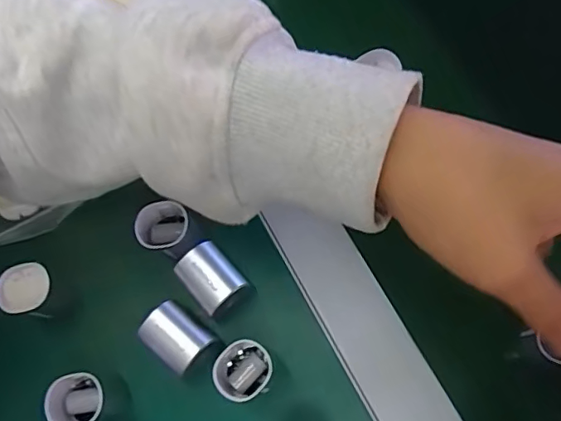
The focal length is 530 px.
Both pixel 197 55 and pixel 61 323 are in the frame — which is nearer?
pixel 197 55

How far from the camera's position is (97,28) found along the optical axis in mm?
200

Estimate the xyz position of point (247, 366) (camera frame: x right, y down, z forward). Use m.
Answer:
(-0.018, 0.086, 0.292)

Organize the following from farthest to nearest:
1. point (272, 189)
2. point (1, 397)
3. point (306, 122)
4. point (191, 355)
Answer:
1. point (1, 397)
2. point (191, 355)
3. point (272, 189)
4. point (306, 122)

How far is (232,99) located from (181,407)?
0.201 meters

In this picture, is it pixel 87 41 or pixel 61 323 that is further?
pixel 61 323

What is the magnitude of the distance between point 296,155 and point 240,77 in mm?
35

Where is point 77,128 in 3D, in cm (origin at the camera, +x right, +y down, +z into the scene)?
(-8.5, -3.4, 22.7)

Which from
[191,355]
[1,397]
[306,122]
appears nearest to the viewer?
[306,122]

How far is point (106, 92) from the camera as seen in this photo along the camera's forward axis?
209 mm

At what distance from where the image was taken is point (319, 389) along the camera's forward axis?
0.308m

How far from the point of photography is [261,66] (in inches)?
7.64

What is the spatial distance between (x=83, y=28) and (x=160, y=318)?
0.164 m

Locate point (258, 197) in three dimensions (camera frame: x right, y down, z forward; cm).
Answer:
(-0.9, -0.6, 22.9)

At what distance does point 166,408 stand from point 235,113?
0.660 feet

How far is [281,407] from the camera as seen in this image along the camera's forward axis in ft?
1.005

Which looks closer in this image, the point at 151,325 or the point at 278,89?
the point at 278,89

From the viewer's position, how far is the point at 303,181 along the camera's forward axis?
20.1 centimetres

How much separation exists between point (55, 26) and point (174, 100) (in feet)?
0.191

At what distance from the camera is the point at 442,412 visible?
0.310 meters

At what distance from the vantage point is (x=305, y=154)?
192 mm

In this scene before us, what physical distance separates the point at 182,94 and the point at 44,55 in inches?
2.35

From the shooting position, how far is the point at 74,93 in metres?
0.211
